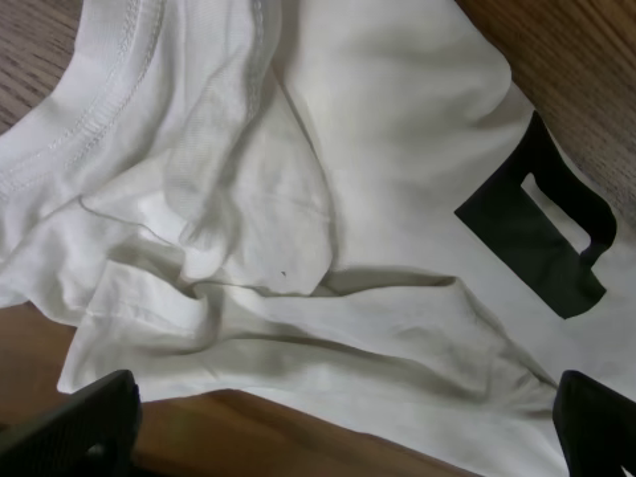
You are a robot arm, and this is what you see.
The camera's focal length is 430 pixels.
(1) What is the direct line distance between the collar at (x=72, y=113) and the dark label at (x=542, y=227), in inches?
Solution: 7.2
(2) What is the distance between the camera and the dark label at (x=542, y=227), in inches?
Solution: 6.7
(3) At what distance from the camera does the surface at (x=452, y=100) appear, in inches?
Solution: 5.7
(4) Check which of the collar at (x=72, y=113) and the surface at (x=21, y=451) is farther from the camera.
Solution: collar at (x=72, y=113)
